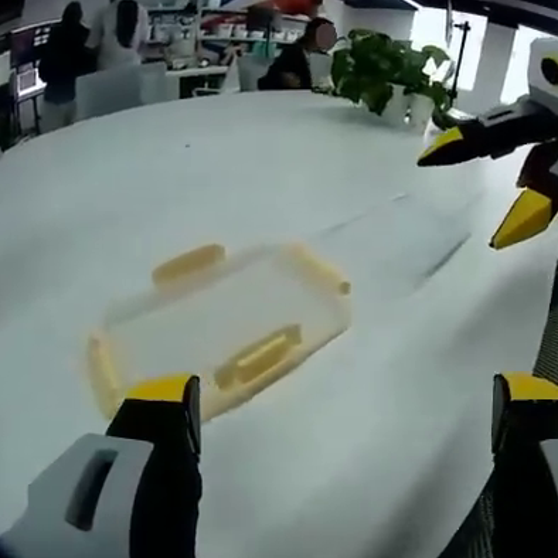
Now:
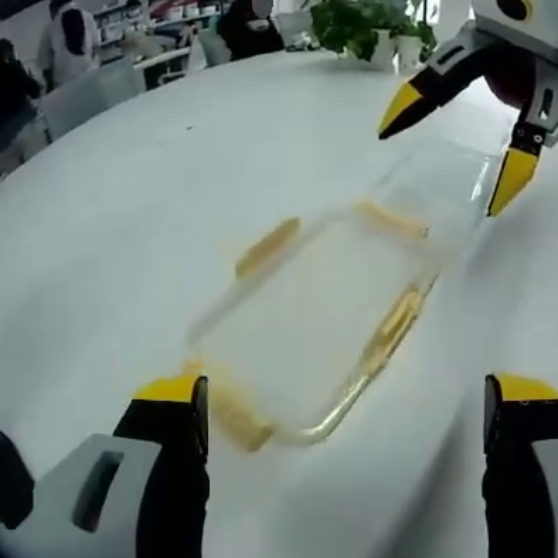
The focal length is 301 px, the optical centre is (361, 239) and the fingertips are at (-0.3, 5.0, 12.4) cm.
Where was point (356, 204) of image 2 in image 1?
[287, 245]
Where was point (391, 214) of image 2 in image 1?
[317, 262]
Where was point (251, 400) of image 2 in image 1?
[124, 384]
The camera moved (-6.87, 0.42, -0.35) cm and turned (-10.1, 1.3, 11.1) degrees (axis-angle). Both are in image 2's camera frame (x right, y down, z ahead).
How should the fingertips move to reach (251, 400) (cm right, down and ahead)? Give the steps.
In image 1: (124, 384)
Lens distortion: too large to triangulate
Depth by eye ~ 14.8 cm
Right of the camera ~ -6.4 cm
Down from the camera ~ 9.3 cm
From the fingertips = (right, down, depth) - fingertips = (-6.4, 9.3, 14.8) - (-0.3, 5.0, 12.4) = (-6.1, 4.3, 2.4) cm
Would closing now pinch that exact spot? no
